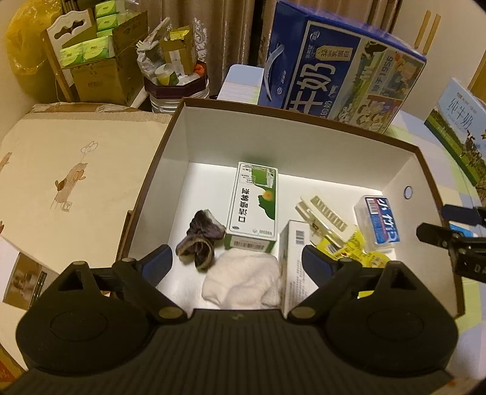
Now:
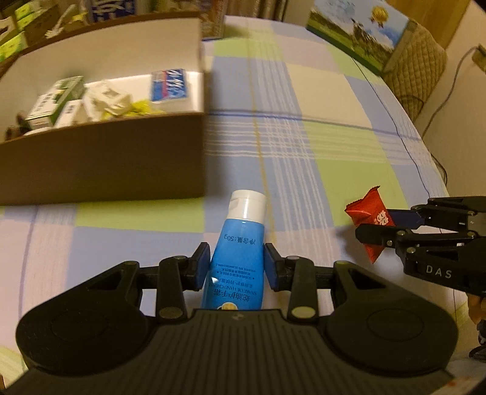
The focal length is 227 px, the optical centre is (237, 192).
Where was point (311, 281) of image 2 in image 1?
on the gripper
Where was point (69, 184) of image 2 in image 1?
hidden
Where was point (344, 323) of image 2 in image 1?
on the gripper
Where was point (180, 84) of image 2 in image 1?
[392, 223]
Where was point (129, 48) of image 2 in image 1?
[344, 158]
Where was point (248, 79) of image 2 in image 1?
hidden
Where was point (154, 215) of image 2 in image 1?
hidden
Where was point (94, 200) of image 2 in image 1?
hidden
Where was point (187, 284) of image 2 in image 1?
on the gripper
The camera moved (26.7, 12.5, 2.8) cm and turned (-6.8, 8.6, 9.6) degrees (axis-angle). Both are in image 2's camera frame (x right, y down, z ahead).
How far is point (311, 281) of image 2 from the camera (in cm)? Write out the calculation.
Match in image 1: it moves with the camera, so can't triangulate
Depth: about 7.9 cm
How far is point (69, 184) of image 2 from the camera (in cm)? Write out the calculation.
Match in image 1: hidden, so can't triangulate
Depth: about 18.0 cm
